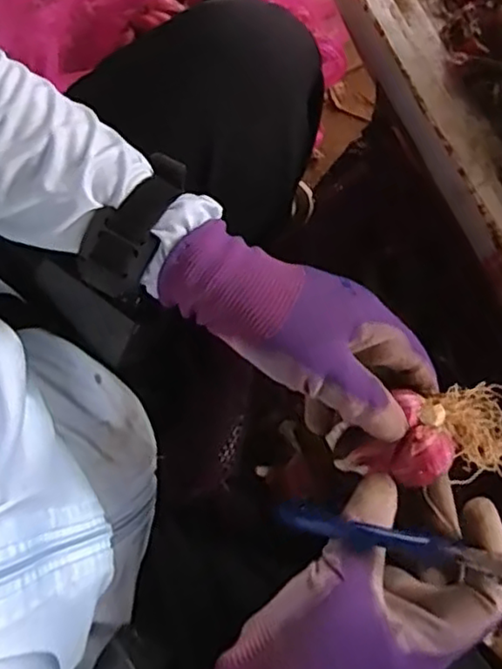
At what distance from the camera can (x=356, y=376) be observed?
32.3 centimetres

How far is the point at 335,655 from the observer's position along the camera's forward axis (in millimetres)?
325

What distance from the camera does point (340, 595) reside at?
1.052 feet

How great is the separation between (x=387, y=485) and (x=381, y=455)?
2.1 cm

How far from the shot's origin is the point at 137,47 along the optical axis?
1.344 feet

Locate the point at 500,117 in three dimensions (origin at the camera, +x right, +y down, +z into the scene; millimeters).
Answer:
(187, -161, 436)

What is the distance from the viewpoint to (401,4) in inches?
17.20

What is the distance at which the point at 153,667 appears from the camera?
366 mm

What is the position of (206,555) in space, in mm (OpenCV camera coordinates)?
(-27, 140, 482)

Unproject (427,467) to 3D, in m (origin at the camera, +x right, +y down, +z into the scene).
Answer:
(0.091, 0.062, 0.342)

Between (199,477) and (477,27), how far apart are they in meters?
0.400

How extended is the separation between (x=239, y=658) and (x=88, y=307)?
181 millimetres

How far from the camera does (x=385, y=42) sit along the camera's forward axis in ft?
1.325

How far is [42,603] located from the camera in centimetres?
27.5

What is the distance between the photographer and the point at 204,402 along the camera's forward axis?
507 millimetres
